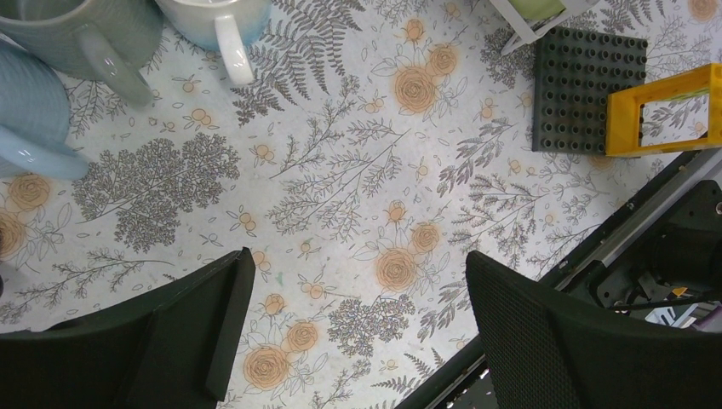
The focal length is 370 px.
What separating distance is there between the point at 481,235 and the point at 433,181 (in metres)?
0.07

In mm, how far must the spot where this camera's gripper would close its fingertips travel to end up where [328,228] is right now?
188

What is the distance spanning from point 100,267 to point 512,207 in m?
0.38

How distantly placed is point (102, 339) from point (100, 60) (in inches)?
9.13

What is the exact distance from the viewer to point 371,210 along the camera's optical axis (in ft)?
1.12

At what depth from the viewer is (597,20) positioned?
387 millimetres

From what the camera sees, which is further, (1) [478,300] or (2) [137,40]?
(2) [137,40]

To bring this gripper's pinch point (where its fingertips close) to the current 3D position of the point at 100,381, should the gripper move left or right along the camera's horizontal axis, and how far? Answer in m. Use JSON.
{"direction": "left", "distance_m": 0.044}

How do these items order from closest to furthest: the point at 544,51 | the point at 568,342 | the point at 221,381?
the point at 568,342 < the point at 221,381 < the point at 544,51

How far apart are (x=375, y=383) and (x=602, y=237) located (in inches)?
11.79

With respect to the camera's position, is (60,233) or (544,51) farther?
(544,51)

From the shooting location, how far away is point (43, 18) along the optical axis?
283 mm

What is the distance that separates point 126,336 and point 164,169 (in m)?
0.27

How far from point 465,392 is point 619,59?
14.97 inches

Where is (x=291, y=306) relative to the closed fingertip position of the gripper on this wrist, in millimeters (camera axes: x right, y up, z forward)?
(-62, -70, 181)

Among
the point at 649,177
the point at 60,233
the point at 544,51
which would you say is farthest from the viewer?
the point at 649,177

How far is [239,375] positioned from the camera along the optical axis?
323 millimetres

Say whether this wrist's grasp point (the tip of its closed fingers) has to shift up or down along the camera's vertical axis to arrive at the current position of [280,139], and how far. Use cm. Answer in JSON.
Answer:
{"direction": "up", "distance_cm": 8.0}

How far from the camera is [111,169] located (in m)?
0.30

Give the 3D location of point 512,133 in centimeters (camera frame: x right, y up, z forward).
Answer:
(15.3, 7.6, 37.1)

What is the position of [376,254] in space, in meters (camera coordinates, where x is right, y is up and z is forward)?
(0.013, -0.043, 0.345)

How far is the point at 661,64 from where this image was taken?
40.6 centimetres

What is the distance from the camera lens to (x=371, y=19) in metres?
0.34

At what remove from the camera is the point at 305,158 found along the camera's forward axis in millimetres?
329

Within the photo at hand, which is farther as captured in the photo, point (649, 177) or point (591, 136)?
point (649, 177)

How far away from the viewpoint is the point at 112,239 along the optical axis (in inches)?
11.75

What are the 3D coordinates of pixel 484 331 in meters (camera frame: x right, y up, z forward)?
(0.042, -0.042, 0.125)
